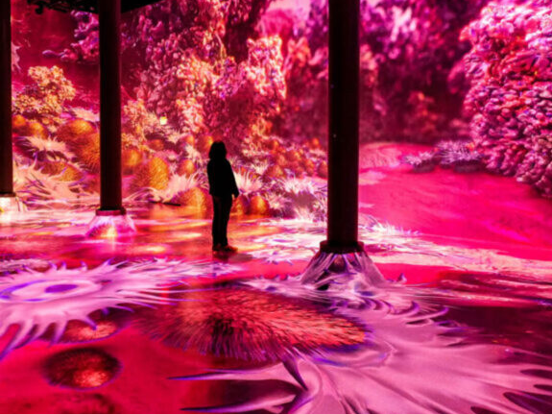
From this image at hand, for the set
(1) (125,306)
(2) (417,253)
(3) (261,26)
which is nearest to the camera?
(1) (125,306)

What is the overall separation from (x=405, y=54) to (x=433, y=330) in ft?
16.3

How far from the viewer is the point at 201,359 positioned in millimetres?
2666

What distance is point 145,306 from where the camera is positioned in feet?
12.1

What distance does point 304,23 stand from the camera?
8.50 m

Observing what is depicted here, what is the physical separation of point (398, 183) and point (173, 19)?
6062 mm

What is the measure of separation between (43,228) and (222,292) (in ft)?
16.8

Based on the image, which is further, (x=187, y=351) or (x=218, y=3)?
(x=218, y=3)

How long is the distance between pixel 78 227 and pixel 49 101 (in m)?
4.67

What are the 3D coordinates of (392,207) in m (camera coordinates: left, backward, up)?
(-1.63, -7.33, -0.02)

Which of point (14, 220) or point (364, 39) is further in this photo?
point (14, 220)

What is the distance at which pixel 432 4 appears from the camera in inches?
271

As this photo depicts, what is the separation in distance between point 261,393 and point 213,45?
8693 mm

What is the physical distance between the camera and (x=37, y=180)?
1141 centimetres

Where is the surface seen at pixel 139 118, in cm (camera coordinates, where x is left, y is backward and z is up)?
(292, -1147, 188)

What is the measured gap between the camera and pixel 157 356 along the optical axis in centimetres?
271

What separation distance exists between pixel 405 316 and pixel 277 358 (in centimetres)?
114

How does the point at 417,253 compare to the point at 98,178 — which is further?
the point at 98,178

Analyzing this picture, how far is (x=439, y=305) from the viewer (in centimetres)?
366

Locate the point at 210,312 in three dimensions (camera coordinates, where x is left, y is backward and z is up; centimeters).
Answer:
(44, -353, -71)

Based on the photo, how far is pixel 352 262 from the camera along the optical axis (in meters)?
4.20

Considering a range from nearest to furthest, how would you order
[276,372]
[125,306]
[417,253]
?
[276,372] → [125,306] → [417,253]

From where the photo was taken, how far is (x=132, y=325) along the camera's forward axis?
3.25 meters
